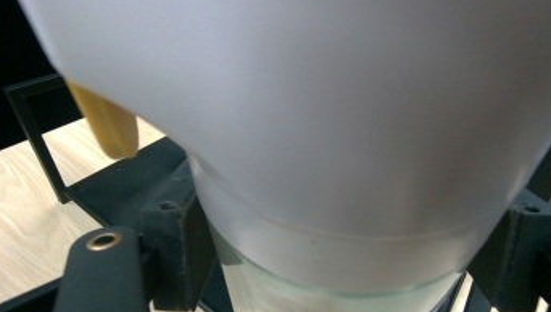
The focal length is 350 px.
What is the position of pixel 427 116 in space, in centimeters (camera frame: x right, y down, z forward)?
(1.8, -0.5, 4.1)

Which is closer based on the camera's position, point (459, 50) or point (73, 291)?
point (459, 50)

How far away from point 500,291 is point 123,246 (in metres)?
0.08

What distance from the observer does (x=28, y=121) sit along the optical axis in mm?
327

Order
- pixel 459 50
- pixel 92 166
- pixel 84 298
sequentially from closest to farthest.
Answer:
pixel 459 50 < pixel 84 298 < pixel 92 166

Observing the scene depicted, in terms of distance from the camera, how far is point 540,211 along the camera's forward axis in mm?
68

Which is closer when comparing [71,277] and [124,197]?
[71,277]

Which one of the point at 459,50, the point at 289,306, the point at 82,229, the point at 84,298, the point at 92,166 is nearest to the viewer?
the point at 459,50

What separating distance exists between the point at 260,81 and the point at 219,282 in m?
0.31

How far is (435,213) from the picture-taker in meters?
0.05

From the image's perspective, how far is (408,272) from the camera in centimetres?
6.5

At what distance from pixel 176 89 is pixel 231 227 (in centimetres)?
3.1

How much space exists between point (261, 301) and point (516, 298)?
2.21 inches

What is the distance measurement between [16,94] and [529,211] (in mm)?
374

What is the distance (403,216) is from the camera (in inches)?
2.08

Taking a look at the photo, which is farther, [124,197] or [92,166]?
[92,166]

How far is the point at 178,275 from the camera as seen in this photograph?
7.6cm

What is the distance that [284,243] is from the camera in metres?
0.06

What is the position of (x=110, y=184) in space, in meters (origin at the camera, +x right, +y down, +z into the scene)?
(-0.182, 0.031, 0.403)

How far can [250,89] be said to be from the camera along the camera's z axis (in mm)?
43

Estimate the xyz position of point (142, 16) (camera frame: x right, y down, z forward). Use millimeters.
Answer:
(-16, -17, 43)

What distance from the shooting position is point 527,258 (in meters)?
0.07

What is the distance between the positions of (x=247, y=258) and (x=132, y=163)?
398 mm
